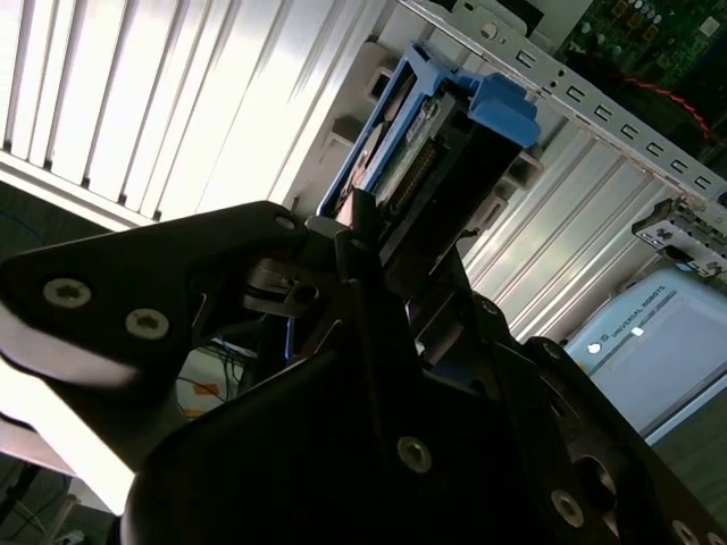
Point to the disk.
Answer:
[415, 136]

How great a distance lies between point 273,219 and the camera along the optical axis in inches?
4.31

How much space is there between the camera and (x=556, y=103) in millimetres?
288

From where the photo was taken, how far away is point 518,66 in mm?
255

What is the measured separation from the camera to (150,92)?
430 mm

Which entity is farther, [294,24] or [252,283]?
[294,24]

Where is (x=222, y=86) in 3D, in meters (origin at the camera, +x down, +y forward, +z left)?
(-0.174, 0.426, 0.133)

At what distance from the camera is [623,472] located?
0.094 metres

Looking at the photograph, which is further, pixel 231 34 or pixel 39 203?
pixel 39 203

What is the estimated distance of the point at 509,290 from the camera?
0.540m

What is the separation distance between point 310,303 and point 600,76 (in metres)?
0.267

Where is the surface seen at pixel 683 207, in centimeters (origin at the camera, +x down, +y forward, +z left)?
(-4.9, 34.9, -25.2)

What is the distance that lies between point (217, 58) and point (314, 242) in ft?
1.217

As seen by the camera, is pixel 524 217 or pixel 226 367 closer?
pixel 524 217

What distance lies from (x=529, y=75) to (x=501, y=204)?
0.671 feet

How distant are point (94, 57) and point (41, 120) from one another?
0.094 m

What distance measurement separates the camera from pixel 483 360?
10.2 cm

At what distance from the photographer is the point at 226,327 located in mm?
100
